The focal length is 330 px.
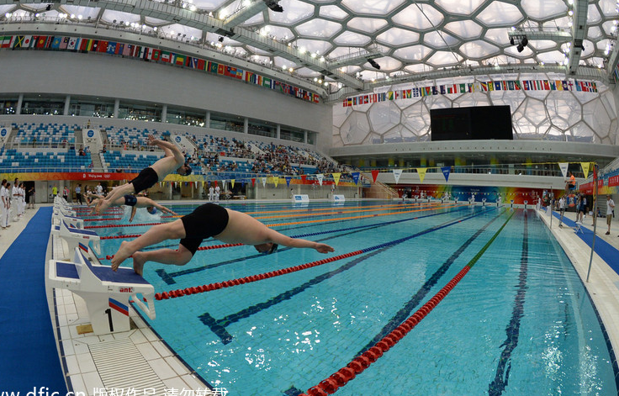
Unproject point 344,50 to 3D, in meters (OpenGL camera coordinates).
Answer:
(2.74, 11.64, -25.66)

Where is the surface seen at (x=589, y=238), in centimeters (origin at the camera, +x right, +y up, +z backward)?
(650, -93, -773)

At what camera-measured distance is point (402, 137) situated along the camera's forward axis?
36.3 meters

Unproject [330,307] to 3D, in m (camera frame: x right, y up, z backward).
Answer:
(0.21, -1.06, -3.21)

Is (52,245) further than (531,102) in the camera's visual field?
No

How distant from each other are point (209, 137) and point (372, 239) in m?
21.9

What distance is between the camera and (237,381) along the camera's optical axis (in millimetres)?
1942

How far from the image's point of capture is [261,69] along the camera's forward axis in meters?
28.0

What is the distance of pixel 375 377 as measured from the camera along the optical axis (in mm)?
2083

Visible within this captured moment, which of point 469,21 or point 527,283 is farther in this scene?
point 469,21

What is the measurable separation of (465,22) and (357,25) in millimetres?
6954

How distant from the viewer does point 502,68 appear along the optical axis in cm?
2603

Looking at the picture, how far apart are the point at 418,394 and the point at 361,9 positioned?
895 inches

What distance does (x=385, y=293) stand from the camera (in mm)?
3667

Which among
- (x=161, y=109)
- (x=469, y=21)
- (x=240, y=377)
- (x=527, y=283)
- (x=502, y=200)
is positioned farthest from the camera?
(x=502, y=200)

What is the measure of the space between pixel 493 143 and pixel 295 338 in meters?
32.5

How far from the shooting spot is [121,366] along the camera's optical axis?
1.81 meters

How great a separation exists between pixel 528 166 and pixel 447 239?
2804cm

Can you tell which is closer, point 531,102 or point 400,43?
point 400,43

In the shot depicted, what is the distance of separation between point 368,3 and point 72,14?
19.6 metres

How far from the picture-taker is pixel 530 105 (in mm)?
32770

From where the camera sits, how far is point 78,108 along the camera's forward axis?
23.0 meters

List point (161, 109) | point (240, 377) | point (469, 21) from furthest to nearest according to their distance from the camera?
point (161, 109) > point (469, 21) > point (240, 377)
